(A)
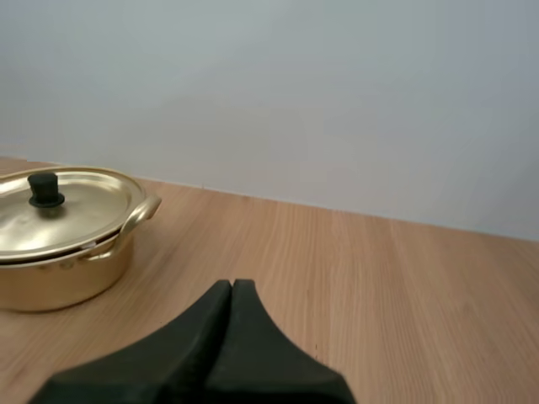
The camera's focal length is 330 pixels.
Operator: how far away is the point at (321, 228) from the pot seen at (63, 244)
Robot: The distance from the pot seen at (63, 244) to the point at (321, 228) is 29.8 cm.
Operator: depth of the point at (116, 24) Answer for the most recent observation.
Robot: The estimated depth of the point at (116, 24) from the camera is 41.4 cm.
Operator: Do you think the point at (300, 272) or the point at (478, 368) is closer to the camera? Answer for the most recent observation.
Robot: Looking at the point at (300, 272) and the point at (478, 368), the camera sits closer to the point at (478, 368).
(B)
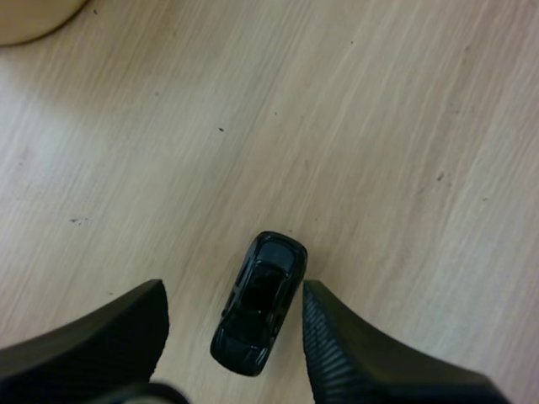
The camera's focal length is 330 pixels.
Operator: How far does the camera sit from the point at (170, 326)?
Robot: The point at (170, 326) sits 16.8 cm from the camera.
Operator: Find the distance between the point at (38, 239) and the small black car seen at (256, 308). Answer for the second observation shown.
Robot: The point at (38, 239) and the small black car seen at (256, 308) are 13.1 cm apart.
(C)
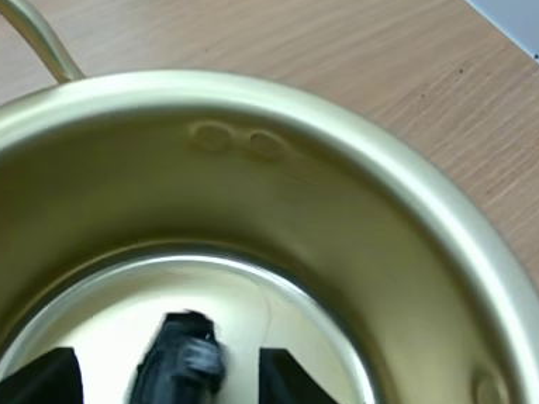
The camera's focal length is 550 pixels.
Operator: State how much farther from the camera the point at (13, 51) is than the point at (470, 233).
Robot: The extra depth of the point at (13, 51) over the point at (470, 233) is 11.6 cm.
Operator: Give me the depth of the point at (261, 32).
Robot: From where the picture was taken, the point at (261, 32) is about 25.1 cm away.
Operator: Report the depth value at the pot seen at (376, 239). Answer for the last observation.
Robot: The scene depth at the pot seen at (376, 239) is 13.9 cm.
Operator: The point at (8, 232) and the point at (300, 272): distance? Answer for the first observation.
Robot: The Euclidean distance from the point at (8, 232) to the point at (300, 272) measures 26.7 cm.
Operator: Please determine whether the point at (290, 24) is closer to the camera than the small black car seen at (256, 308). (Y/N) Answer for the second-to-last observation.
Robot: N.
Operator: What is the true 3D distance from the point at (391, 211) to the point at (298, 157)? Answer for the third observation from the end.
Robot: The segment joining the point at (391, 211) and the point at (298, 157) has a length of 15.9 cm.
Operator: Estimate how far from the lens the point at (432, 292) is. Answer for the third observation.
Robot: The camera sees the point at (432, 292) at a depth of 12.7 cm.
